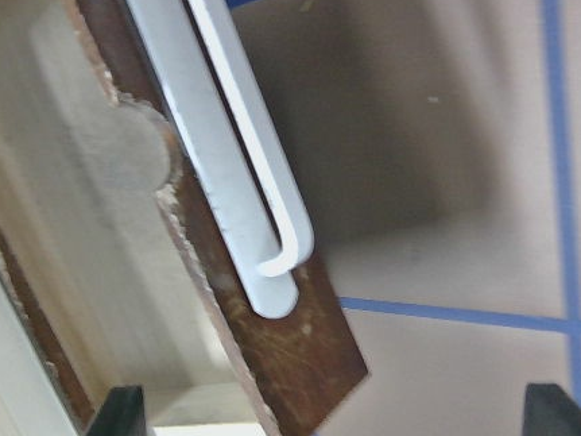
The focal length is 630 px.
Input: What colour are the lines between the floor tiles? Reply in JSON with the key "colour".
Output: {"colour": "blue"}
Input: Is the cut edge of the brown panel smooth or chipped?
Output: Rough and chipped
Input: How far does the spot at 343,203 lie from the point of view of this shot? Report lengths in centimeters.
Output: 45.3 cm
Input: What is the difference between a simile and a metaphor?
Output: A simile compares things using words such as "like" or "as", while a metaphor says one thing is another.
Input: How far is the spot at 188,20 away from the spot at 343,203? Report lengths in centimeters.
Output: 21.5 cm
Input: What is the true 3D distance from the spot at 88,130 to the handle at 228,154? Report lengths in centimeters.
Output: 13.7 cm
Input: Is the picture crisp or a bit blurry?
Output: A bit blurry
Input: Checking: how far is the handle at 228,154 from my camera right now? Report lengths in centimeters.
Output: 26.9 cm
